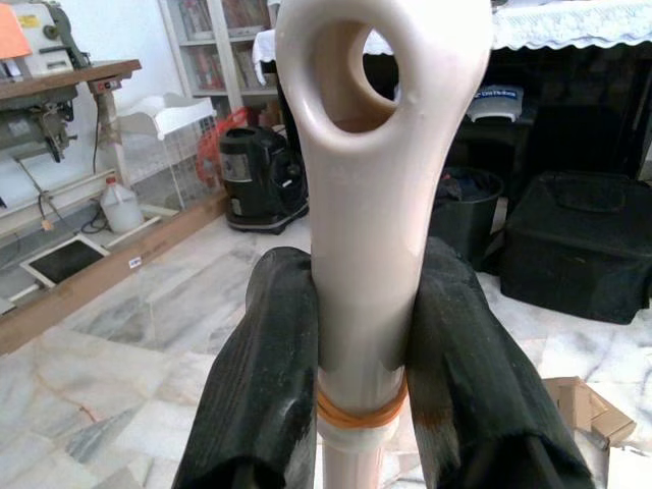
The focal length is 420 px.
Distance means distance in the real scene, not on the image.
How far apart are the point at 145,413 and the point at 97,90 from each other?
115.9cm

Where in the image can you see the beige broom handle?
[363, 152]

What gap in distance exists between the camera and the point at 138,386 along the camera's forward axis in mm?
1084

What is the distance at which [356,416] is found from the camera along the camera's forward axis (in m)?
0.10

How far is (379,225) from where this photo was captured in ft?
0.22

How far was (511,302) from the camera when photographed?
3.954ft

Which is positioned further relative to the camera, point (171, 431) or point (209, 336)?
point (209, 336)

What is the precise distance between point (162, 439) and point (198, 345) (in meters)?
0.29

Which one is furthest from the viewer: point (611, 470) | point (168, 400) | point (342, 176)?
point (168, 400)

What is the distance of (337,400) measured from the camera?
0.09m

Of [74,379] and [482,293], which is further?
[74,379]

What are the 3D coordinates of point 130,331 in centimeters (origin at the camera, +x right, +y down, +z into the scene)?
(-60.7, 27.1, 126.7)

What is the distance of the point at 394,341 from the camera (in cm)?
8.2

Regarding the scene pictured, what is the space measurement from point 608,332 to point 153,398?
117.8cm

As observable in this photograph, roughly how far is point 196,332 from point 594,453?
1021 mm

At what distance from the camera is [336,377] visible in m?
0.09

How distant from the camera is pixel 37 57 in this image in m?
1.34

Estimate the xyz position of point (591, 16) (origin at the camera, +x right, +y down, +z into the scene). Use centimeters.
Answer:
(72.4, -62.6, 114.4)
